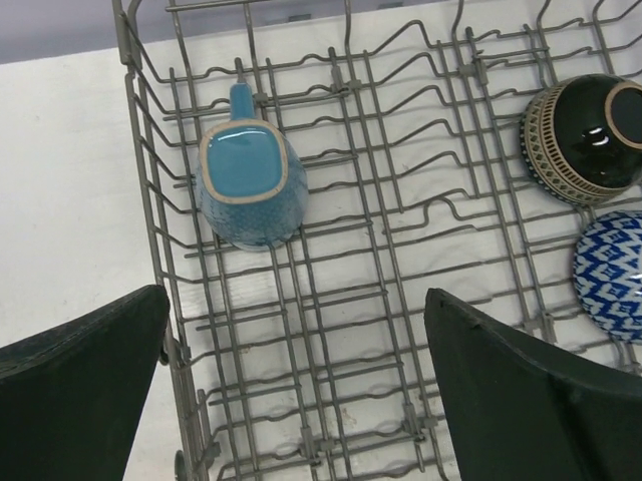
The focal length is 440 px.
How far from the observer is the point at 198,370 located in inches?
13.32

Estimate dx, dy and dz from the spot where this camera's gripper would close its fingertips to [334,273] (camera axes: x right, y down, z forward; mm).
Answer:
(20, 8, 212)

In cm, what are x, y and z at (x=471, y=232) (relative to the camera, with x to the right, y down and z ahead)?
(13.0, -0.6, 37.8)

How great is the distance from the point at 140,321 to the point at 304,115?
289 mm

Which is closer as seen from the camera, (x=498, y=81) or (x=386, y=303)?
(x=386, y=303)

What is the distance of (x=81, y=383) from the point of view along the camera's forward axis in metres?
0.093

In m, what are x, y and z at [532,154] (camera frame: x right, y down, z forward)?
(0.176, -0.071, 0.366)

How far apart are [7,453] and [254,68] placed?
0.357 m

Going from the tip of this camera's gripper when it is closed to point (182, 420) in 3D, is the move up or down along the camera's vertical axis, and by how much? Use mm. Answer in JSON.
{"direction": "down", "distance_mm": 86}

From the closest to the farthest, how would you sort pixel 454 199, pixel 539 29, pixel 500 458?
pixel 500 458
pixel 454 199
pixel 539 29

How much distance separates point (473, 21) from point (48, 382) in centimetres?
44.4

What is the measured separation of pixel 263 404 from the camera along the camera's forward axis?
1.115ft

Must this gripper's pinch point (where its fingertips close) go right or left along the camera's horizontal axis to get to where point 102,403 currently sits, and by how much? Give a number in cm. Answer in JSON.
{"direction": "left", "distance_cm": 4.4}

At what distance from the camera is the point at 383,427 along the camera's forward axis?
34.6cm

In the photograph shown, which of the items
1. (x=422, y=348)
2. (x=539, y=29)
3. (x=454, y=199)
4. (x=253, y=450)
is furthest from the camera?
(x=539, y=29)

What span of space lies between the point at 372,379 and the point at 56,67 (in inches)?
14.89

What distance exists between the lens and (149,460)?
32.9 cm

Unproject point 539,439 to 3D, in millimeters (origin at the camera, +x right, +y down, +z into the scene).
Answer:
(38, 34, 75)

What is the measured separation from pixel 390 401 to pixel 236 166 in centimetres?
22.5

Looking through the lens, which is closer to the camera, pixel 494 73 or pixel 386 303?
pixel 386 303

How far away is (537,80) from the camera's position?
0.405 metres

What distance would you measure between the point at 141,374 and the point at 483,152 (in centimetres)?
34.9

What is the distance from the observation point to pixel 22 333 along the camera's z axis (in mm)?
335

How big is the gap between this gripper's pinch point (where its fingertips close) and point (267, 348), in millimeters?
212

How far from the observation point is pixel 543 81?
15.75 inches

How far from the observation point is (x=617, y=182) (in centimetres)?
34.7

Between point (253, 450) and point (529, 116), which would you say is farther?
point (529, 116)
